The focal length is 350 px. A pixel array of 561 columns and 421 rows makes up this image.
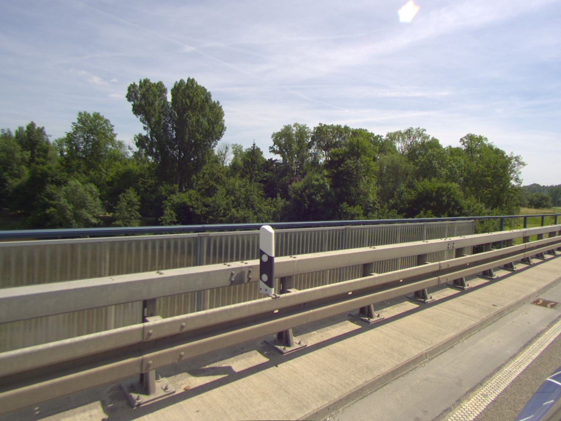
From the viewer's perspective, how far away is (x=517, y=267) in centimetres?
762

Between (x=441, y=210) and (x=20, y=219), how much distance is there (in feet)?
289

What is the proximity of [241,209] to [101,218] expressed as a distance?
3188cm

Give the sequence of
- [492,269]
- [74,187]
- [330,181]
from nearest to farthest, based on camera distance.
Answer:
[492,269]
[330,181]
[74,187]

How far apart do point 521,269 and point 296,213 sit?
59.8m

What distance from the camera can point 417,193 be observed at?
56352mm

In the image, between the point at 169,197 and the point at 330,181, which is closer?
the point at 330,181

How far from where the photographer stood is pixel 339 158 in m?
62.7

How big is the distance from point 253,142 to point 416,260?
74.9 m

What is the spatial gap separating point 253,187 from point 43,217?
152 feet

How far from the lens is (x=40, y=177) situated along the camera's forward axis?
3061 inches

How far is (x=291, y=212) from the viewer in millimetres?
68828

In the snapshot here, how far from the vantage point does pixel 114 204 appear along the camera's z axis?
250 ft

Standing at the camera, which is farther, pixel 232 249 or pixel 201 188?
pixel 201 188

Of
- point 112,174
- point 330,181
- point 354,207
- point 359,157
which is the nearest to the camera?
point 354,207

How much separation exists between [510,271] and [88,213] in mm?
76483

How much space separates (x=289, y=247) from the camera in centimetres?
452

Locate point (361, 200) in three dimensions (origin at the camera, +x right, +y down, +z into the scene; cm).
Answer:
(1379, -169, 5952)

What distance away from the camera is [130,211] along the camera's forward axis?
70.9m

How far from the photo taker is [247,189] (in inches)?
2691

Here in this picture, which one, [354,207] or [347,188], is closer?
[354,207]

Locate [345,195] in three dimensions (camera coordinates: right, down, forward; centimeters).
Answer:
(1164, -257, 6216)

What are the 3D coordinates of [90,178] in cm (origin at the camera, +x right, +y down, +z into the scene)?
(-4241, -685, 7749)
